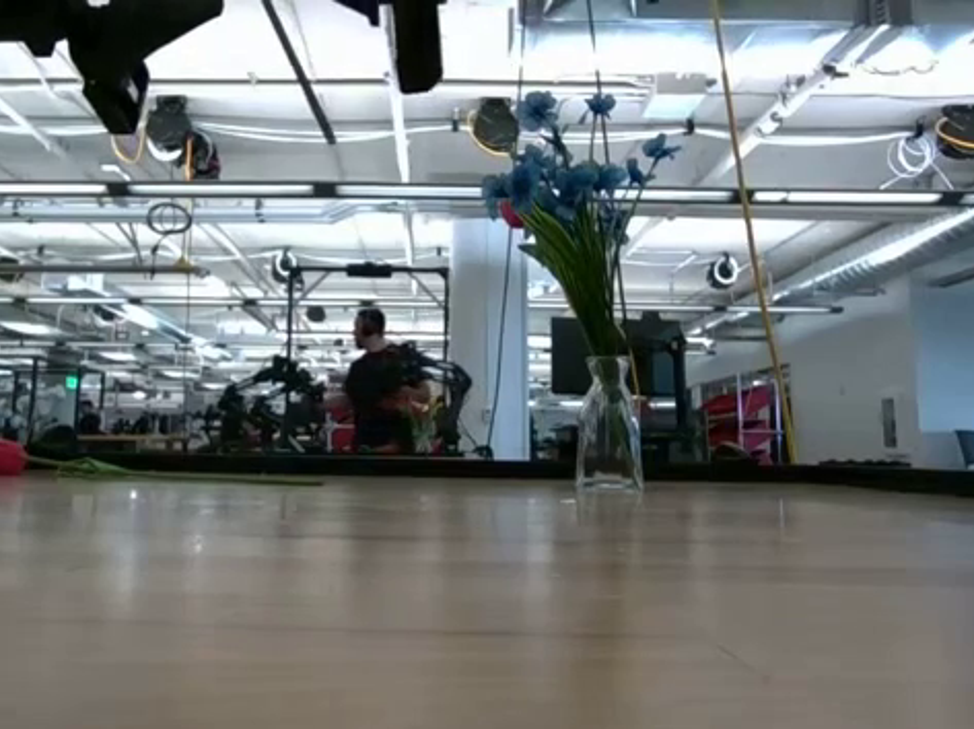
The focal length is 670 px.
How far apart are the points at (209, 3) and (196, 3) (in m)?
0.007
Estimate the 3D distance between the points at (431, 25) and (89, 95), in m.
0.210
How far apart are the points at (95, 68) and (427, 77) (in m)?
0.197
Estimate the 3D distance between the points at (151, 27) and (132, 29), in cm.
1.2
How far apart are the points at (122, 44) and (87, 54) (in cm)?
2.8
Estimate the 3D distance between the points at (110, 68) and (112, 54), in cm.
1.0
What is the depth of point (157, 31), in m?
0.376
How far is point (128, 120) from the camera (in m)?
0.425
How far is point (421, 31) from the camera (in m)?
0.374
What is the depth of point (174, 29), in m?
0.378
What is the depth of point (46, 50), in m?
0.376
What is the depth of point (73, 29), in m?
0.381
